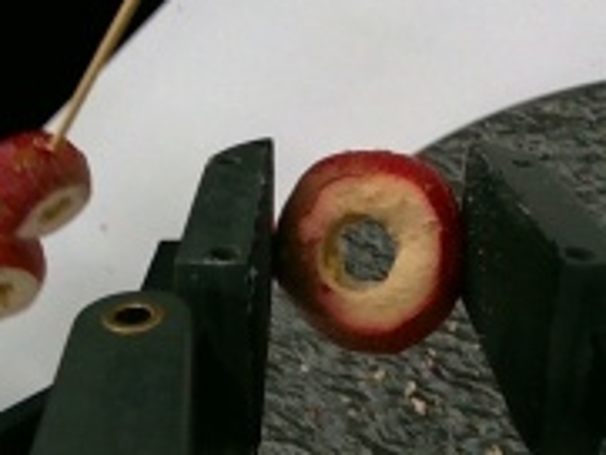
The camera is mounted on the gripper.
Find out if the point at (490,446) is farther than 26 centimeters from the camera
no
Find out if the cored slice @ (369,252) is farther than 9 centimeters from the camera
yes
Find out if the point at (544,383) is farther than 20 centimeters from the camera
no
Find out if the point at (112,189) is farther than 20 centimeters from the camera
yes
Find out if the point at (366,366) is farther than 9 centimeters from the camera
yes
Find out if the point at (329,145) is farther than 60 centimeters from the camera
no
